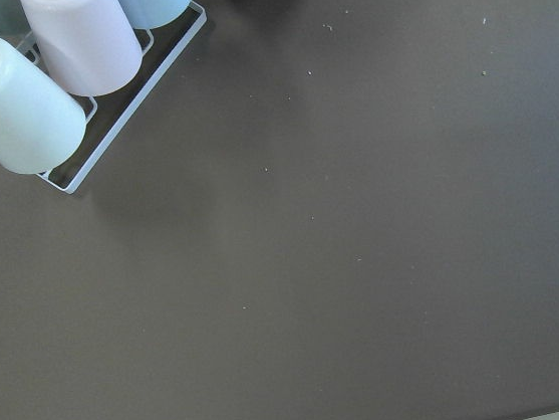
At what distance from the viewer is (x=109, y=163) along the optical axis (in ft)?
1.501

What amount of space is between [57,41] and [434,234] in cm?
35.7

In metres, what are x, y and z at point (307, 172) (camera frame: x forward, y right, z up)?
(0.459, 0.028, 0.037)

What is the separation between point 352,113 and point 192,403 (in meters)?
0.315

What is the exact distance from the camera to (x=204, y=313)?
432 millimetres

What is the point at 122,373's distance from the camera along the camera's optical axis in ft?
1.382

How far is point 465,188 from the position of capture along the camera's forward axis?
1.503 feet

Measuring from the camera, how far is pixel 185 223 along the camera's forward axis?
0.448 m

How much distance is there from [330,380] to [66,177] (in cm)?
31.3

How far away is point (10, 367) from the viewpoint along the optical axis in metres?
0.421

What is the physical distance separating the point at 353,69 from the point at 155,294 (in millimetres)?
297

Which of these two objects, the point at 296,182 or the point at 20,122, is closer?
the point at 20,122

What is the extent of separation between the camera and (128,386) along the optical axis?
419 mm

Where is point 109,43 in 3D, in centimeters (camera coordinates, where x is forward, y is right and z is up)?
(35.1, -12.6, 12.3)

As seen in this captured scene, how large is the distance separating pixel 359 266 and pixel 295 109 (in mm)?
169

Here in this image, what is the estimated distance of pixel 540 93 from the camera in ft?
1.569

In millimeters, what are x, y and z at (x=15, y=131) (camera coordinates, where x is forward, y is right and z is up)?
(329, -184, 55)

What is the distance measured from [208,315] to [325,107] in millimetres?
234

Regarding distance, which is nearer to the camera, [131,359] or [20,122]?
[20,122]

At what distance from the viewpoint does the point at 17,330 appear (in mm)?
427

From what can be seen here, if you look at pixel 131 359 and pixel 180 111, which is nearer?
pixel 131 359
